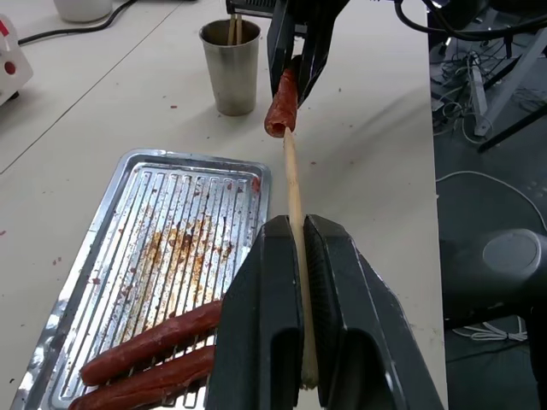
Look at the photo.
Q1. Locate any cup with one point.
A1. <229, 64>

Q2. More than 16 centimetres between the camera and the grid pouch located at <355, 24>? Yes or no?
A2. Not in frame

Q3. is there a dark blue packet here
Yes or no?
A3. No

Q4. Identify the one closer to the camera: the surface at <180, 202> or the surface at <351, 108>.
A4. surface at <180, 202>

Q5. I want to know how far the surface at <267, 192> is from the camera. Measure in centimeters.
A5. 30

